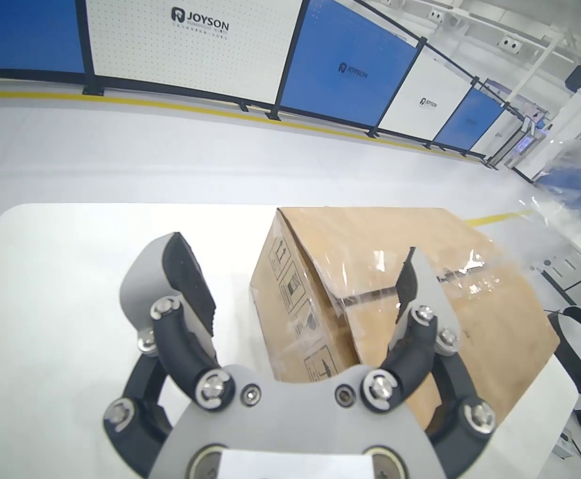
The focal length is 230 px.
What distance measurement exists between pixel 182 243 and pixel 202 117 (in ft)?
7.155

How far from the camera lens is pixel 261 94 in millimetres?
2151

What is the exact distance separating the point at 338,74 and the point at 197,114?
150.1 cm

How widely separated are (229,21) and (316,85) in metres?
1.002

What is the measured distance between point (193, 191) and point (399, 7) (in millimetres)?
5221

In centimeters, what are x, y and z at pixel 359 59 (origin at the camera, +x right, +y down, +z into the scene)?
(71.0, -187.5, 221.6)

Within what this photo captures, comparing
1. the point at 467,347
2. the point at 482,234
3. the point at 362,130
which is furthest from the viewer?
the point at 362,130

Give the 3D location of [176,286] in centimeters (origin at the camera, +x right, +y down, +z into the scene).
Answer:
(-4.3, 1.8, 8.4)

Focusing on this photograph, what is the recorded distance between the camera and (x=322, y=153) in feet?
7.075

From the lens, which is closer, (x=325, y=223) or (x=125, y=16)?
(x=325, y=223)

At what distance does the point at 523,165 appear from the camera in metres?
4.191

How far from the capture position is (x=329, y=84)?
2324mm

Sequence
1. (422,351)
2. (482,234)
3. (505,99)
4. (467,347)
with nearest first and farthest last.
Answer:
(422,351) < (467,347) < (482,234) < (505,99)

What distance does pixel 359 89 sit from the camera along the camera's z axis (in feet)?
8.130

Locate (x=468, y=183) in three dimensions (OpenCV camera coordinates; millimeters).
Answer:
(2613, -823, 3097)

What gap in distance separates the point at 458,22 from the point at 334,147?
4125 millimetres

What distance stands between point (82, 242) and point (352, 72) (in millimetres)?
2846

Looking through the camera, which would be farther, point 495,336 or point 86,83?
point 86,83

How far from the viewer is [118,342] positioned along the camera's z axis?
0.250 metres

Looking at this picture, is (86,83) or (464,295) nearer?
(464,295)

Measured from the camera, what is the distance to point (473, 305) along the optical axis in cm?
21.8

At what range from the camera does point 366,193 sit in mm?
1928

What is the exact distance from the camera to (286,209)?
0.232 meters
